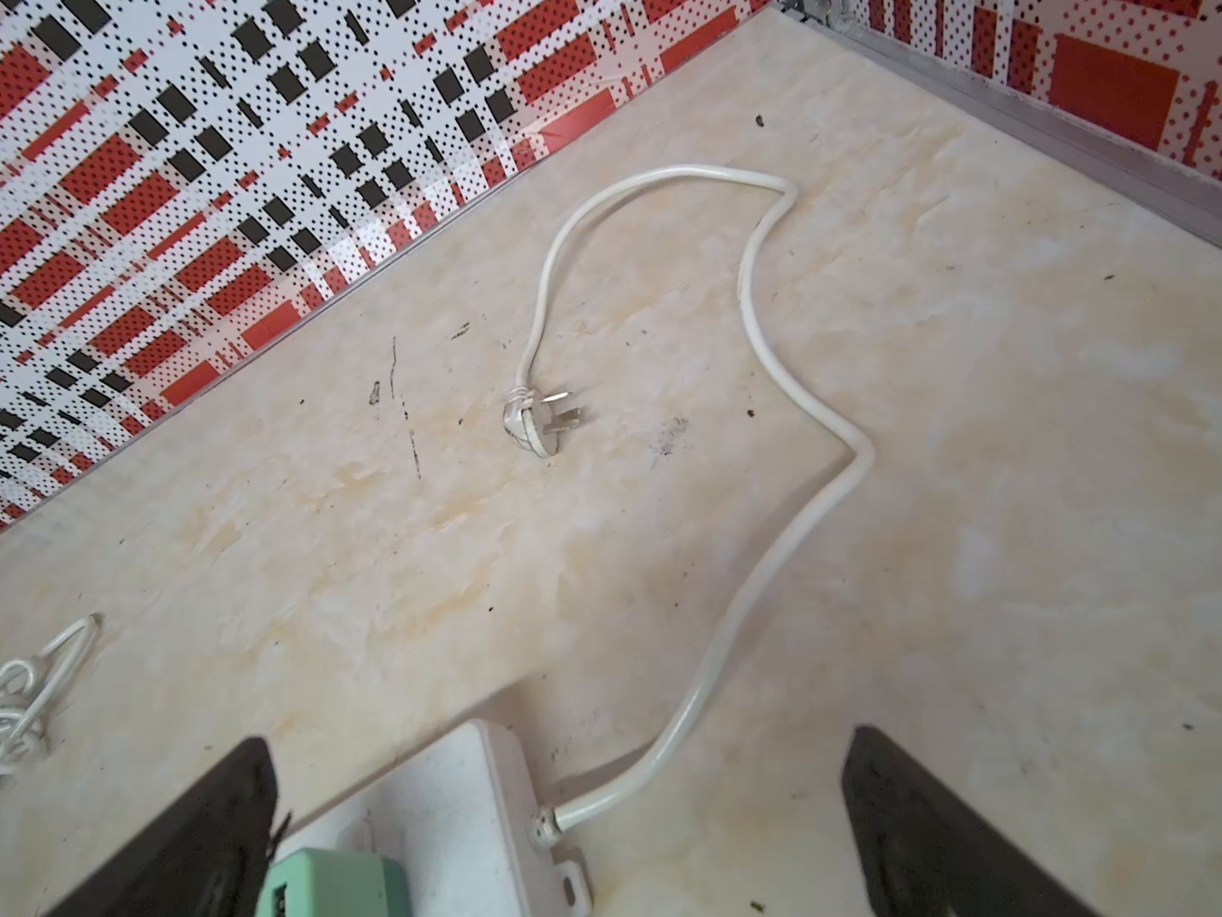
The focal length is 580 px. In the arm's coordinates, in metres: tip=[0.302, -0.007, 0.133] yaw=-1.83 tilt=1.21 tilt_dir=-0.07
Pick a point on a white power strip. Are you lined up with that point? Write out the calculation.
White power strip: pixel (499, 907)
Where the gripper would land if lowered vertically: (728, 868)
Error right in the image ≈ -0.066 m
Error up in the image ≈ -0.010 m
Image right, in the arm's axes = (cos(yaw), sin(yaw)) = (cos(-1.83), sin(-1.83)) = (-0.256, -0.967)
Image up, in the arm's axes = (-sin(yaw), cos(yaw)) = (0.967, -0.256)
Move = error right * image right + error up * image up = -0.066 * (-0.256, -0.967) + (-0.010) * (0.967, -0.256) = (0.007, 0.066) m
Target = tip + move = (0.302, -0.007) + (0.007, 0.066) = (0.309, 0.059) m
Length of the move = sqrt(0.007^2 + 0.066^2) = 0.066 m
Lined up (within 0.02 m)? 0.066 >= 0.02, so no
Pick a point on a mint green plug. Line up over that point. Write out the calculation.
Mint green plug: pixel (333, 907)
Where the gripper would land if lowered vertically: (728, 868)
Error right in the image ≈ -0.098 m
Error up in the image ≈ -0.012 m
Image right, in the arm's axes = (cos(yaw), sin(yaw)) = (cos(-1.83), sin(-1.83)) = (-0.256, -0.967)
Image up, in the arm's axes = (-sin(yaw), cos(yaw)) = (0.967, -0.256)
Move = error right * image right + error up * image up = -0.098 * (-0.256, -0.967) + (-0.012) * (0.967, -0.256) = (0.013, 0.098) m
Target = tip + move = (0.302, -0.007) + (0.013, 0.098) = (0.315, 0.091) m
Length of the move = sqrt(0.013^2 + 0.098^2) = 0.099 m
Lined up before moving (within 0.02 m)? 0.099 >= 0.02, so no
